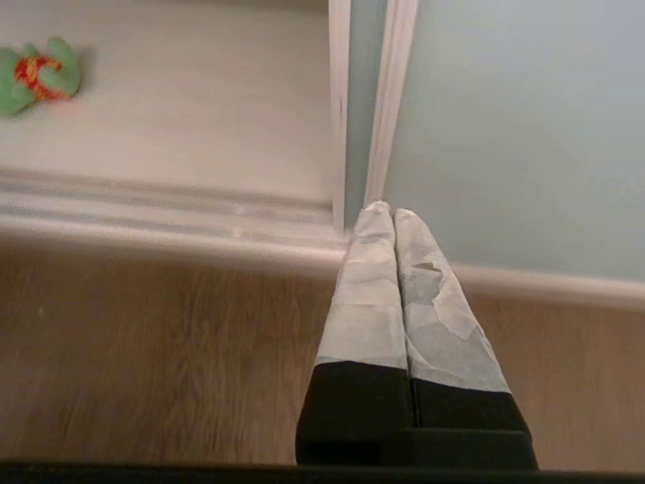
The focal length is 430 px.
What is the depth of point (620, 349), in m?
0.697
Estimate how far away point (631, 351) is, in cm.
69.7
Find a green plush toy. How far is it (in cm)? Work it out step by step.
Pixel: (8, 79)
Endpoints: (9, 49), (19, 110)
Apparent size = √((19 − 9)² + (110 − 49)²) = 62 px
Real size ≈ 9.6 cm
Distance from the camera = focal length × real size ÷ apparent size = 430 × 9.6 ÷ 62 = 66.6 cm
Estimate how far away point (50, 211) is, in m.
0.671
